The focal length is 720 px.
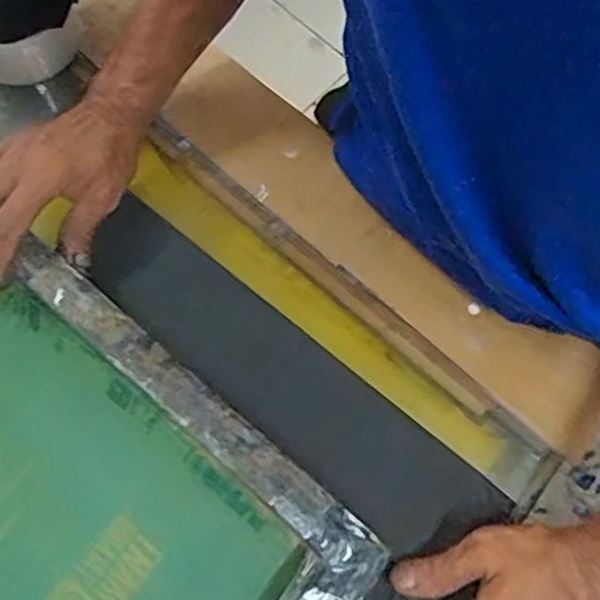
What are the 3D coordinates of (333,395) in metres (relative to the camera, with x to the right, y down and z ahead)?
(0.023, 0.062, 0.509)

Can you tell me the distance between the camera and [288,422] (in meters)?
0.50

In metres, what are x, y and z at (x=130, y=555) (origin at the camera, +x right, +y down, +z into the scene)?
(-0.103, 0.151, 0.457)

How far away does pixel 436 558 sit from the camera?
453mm

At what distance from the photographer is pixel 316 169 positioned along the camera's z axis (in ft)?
1.75

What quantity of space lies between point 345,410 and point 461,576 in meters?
0.12

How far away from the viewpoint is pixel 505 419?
0.51 m

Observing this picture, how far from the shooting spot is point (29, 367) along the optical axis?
1.599 feet

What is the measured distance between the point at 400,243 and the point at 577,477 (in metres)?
0.19

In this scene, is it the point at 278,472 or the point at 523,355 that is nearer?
the point at 278,472

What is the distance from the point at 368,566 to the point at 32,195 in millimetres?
300

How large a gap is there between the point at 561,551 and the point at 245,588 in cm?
18.8

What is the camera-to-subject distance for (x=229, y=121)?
535mm

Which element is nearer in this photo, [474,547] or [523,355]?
[474,547]

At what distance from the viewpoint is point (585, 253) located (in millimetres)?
307

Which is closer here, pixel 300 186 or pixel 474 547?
pixel 474 547

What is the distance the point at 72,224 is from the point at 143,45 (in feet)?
0.43

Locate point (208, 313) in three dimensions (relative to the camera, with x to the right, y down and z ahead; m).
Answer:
(-0.065, 0.006, 0.511)

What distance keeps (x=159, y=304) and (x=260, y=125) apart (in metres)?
0.16

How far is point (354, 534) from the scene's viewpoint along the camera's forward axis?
1.437 ft

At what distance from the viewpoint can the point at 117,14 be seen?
56.1cm
